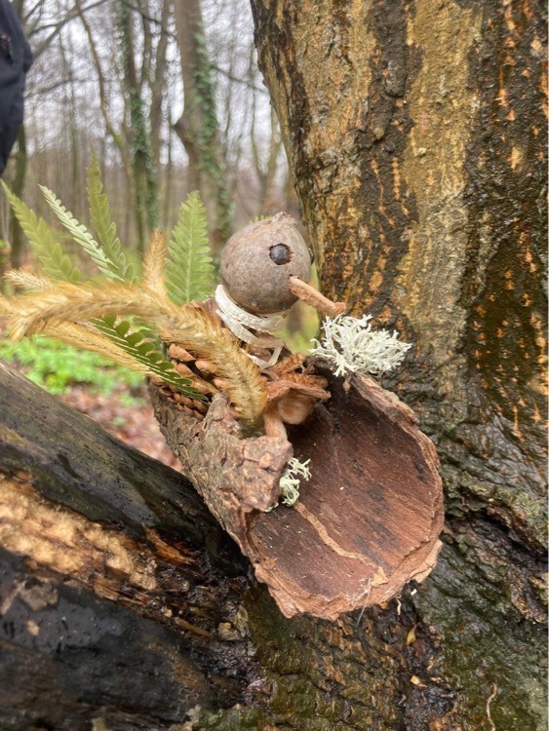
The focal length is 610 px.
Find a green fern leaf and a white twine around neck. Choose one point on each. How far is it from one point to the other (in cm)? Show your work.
Green fern leaf: pixel (105, 221), depth ≈ 29.7 cm
White twine around neck: pixel (253, 323), depth ≈ 27.5 cm
Difference across the image ≈ 8.9 cm
Depth difference = 29.7 - 27.5 = 2.2 cm
Distance = √(difference across the image² + depth difference²) = √(8.9² + 2.2²) = 9.2 cm
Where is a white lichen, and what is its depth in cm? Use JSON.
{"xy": [358, 347], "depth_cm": 25.8}
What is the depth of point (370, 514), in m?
0.26
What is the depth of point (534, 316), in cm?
30.1
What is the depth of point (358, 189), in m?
0.32
